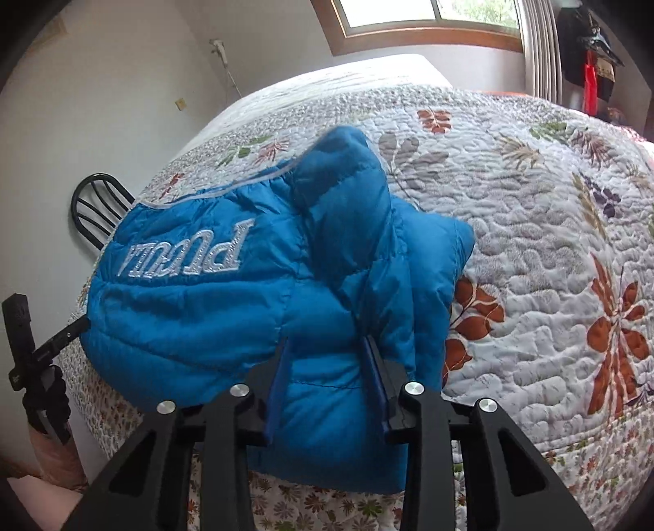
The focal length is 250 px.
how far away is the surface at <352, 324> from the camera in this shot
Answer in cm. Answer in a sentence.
The surface at <352, 324> appears at a camera distance of 12.2 cm.
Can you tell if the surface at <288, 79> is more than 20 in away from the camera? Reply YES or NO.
YES.
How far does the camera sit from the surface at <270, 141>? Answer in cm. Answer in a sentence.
In this image, the depth of the surface at <270, 141> is roughly 42.5 cm.
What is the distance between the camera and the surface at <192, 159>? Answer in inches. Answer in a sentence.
The depth of the surface at <192, 159> is 22.7 in.
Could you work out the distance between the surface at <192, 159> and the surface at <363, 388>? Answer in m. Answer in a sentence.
The estimated distance from the surface at <363, 388> to the surface at <192, 159> is 0.727 m.
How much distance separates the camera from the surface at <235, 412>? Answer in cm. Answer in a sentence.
The estimated depth of the surface at <235, 412> from the camera is 6.5 cm.
